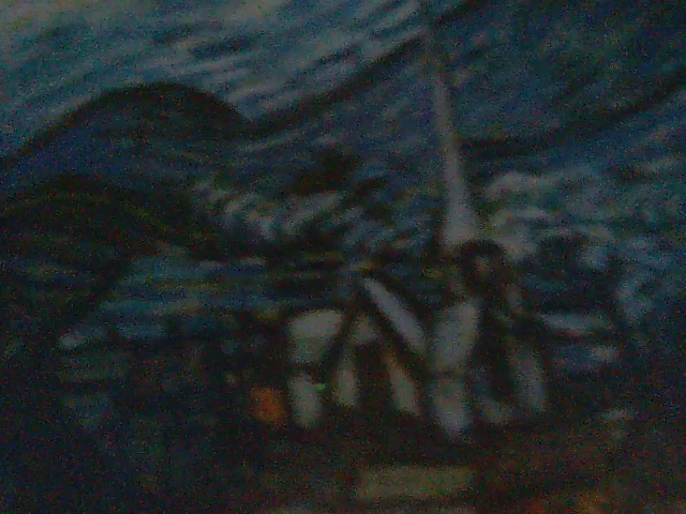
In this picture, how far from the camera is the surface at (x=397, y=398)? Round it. roughly 9 cm
